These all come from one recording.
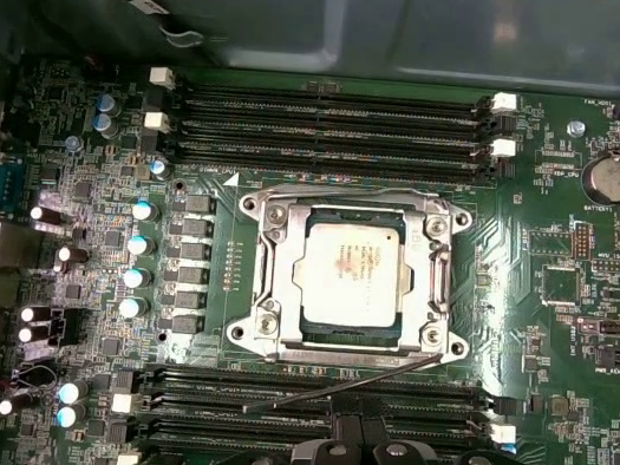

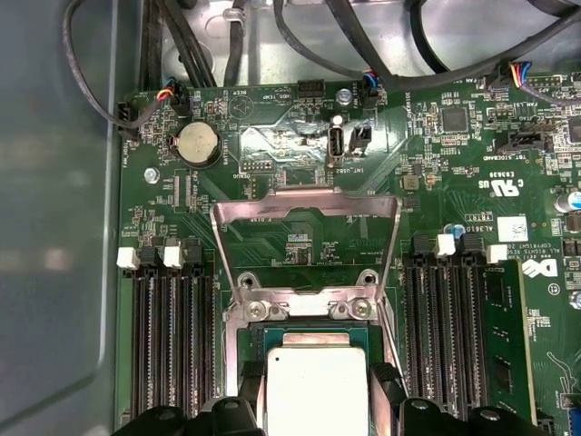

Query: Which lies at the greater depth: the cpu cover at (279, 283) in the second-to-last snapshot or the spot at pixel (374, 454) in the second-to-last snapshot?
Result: The farther one is the cpu cover at (279, 283) in the second-to-last snapshot.
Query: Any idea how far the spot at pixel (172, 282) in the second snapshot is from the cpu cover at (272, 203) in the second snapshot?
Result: About 7.8 cm.
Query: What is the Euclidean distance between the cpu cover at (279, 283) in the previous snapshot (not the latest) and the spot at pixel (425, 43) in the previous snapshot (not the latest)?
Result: I'd say 11.5 cm.
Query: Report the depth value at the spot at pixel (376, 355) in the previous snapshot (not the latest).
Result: Its depth is about 19.8 cm.
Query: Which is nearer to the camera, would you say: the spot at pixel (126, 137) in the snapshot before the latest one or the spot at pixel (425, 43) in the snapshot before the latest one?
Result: Pretty sure it's the spot at pixel (425, 43) in the snapshot before the latest one.
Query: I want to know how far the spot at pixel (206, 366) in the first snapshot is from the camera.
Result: The spot at pixel (206, 366) in the first snapshot sits about 20.1 cm away.
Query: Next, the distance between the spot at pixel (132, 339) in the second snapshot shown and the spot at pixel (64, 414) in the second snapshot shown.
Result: approx 3.7 cm
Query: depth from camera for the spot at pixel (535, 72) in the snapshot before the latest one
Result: Its depth is about 19.9 cm.
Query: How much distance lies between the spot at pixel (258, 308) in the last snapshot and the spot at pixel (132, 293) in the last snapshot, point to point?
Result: Around 6.0 cm.
